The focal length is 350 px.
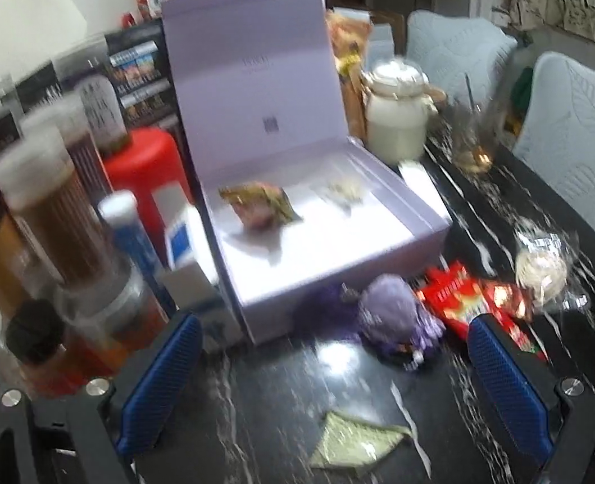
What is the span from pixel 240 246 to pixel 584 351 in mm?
407

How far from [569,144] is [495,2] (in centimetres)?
171.1

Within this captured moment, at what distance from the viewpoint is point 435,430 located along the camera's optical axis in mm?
234

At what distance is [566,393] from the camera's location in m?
0.057

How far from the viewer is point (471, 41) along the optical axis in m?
0.657

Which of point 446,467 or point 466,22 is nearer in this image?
point 446,467

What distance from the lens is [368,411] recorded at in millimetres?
258

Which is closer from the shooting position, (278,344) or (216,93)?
(278,344)

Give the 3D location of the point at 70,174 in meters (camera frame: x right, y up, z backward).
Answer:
(-0.155, 0.041, -0.193)

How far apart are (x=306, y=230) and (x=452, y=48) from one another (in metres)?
0.683

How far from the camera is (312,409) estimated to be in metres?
0.265

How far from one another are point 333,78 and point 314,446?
17.38 inches

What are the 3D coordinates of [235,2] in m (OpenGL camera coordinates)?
(-0.089, 0.308, -0.367)

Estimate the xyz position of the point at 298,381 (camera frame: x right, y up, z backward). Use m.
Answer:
(-0.001, -0.123, -0.286)

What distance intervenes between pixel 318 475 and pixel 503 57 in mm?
734

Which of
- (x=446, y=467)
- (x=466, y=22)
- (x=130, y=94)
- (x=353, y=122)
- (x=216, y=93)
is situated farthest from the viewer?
(x=466, y=22)

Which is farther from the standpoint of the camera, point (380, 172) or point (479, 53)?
point (479, 53)

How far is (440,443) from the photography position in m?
0.225

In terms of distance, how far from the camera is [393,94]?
0.433 m

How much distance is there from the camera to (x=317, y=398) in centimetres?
27.2

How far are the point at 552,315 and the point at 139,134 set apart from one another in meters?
0.488

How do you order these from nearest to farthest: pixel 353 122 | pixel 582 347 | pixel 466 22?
pixel 582 347, pixel 353 122, pixel 466 22

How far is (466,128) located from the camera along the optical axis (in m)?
0.450
